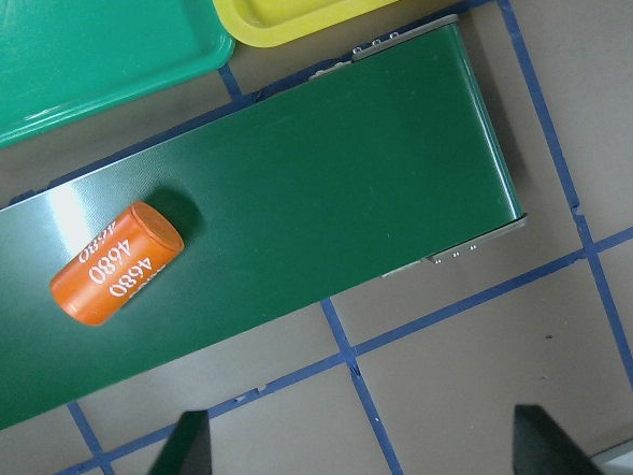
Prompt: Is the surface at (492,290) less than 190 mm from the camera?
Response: no

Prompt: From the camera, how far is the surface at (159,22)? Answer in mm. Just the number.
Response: 409

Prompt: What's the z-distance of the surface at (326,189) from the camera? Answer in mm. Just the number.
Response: 365

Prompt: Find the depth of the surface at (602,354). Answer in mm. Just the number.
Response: 463

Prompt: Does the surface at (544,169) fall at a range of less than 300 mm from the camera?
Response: no

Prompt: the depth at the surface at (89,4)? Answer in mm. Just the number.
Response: 406

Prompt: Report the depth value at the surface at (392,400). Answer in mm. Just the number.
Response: 462

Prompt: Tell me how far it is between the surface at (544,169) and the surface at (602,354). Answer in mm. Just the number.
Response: 184

